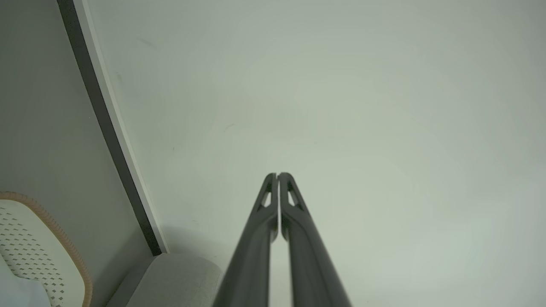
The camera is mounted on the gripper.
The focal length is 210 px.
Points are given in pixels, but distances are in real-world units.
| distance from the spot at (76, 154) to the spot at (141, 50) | 311 millimeters |
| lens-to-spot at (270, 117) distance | 567 millimeters |
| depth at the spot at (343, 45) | 482 millimeters |
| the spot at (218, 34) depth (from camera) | 475 millimeters |
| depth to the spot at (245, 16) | 458 millimeters |
